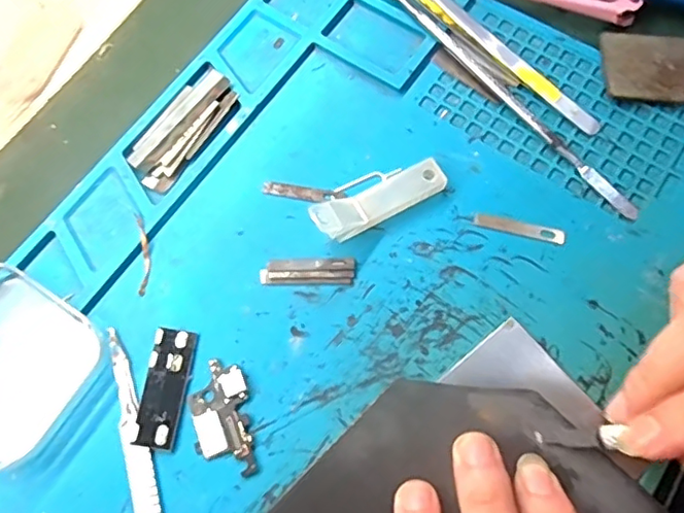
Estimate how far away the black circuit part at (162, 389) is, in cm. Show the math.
Edges: (178, 329), (151, 449)
Real size ≈ 4.7 cm
Size in the image = √((178 - 151)² + (449 - 329)²) = 123 px
Focal length ≈ 590 px
Distance from the camera = focal length × real size / size in the image = 590 × 4.7 / 123 = 22.5 cm
